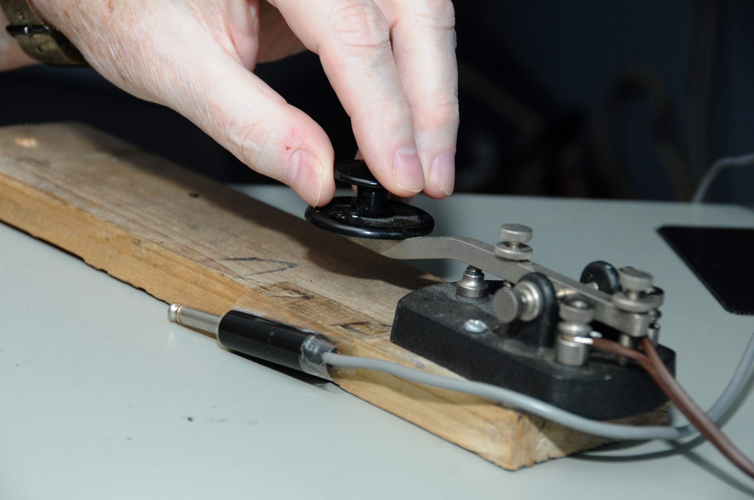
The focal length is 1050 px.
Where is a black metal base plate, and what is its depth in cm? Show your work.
Location: (519, 357)
Edges: (395, 312), (659, 405)
Apparent size = sqrt((659 - 395)^2 + (405 - 312)^2) = 280 px
True size: about 7.5 cm
Distance from the camera = focal length * true size / apparent size = 1050 * 7.5 / 280 = 28.1 cm
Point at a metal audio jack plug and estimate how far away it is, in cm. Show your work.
Location: (259, 338)
Edges: (167, 309), (334, 351)
Apparent size = sqrt((334 - 167)^2 + (351 - 309)^2) = 172 px
True size: about 5.1 cm
Distance from the camera = focal length * true size / apparent size = 1050 * 5.1 / 172 = 31.1 cm
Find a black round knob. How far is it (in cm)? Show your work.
Location: (368, 209)
Edges: (307, 208), (432, 227)
Apparent size = sqrt((432 - 307)^2 + (227 - 208)^2) = 126 px
True size: about 4.1 cm
Distance from the camera = focal length * true size / apparent size = 1050 * 4.1 / 126 = 34.2 cm
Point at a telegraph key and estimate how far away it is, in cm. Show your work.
Location: (511, 308)
Edges: (309, 208), (665, 395)
Apparent size = sqrt((665 - 309)^2 + (395 - 208)^2) = 402 px
True size: about 11.0 cm
Distance from the camera = focal length * true size / apparent size = 1050 * 11.0 / 402 = 28.7 cm
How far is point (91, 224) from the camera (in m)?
0.39
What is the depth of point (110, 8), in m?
0.40
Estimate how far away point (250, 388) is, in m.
0.31
